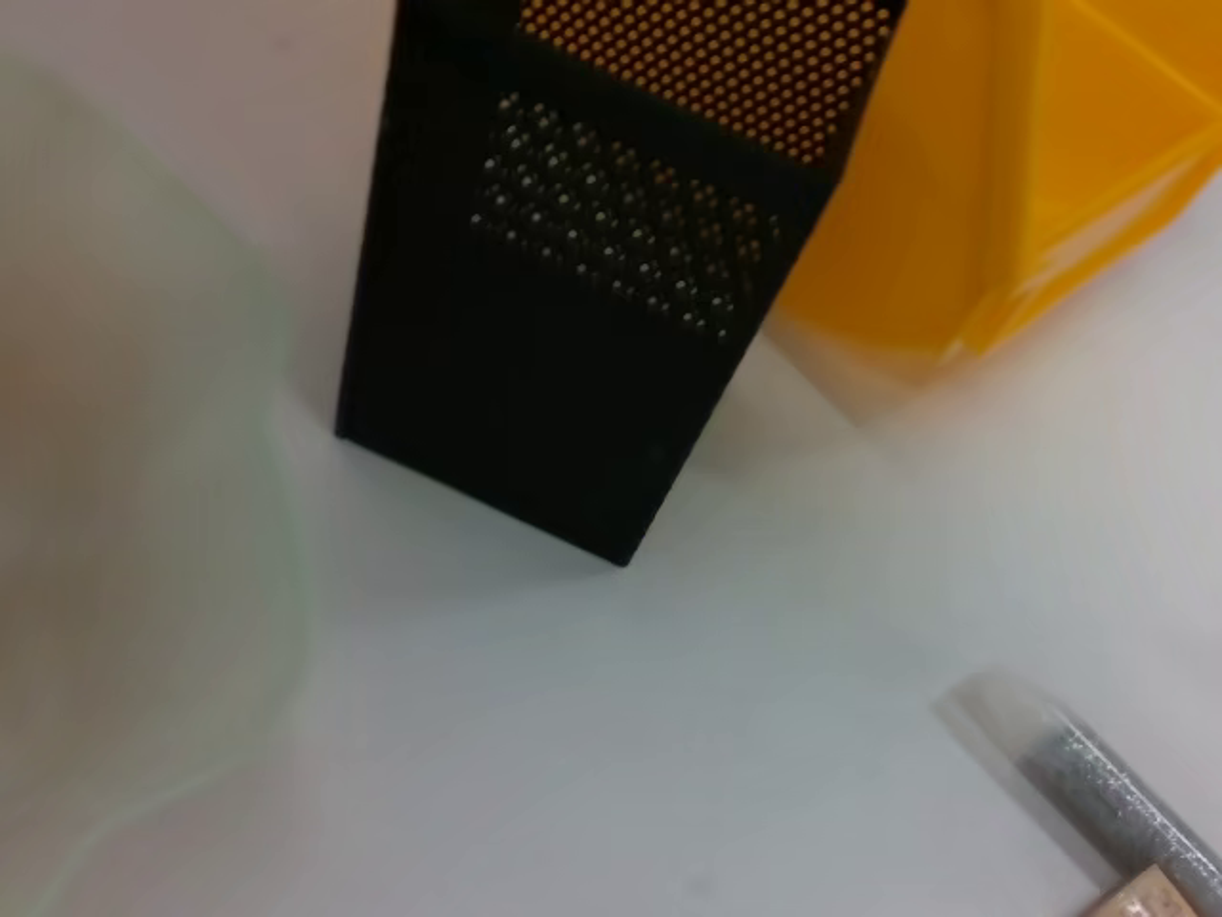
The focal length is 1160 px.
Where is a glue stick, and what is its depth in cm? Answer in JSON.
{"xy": [1106, 793], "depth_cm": 24.5}
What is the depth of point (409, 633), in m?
0.233
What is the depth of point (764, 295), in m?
0.188
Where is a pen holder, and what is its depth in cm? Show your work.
Position in the image: (594, 287)
Endpoints: (379, 136), (778, 289)
Span in the image = √((778 − 379)² + (289 − 136)²) = 427 px
True span ≈ 7.0 cm
Depth = focal length × true span ÷ span in the image = 1160 × 7.0 ÷ 427 = 19.0 cm
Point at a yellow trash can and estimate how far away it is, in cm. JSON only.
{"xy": [993, 213], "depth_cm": 24.4}
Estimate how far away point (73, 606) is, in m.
0.216
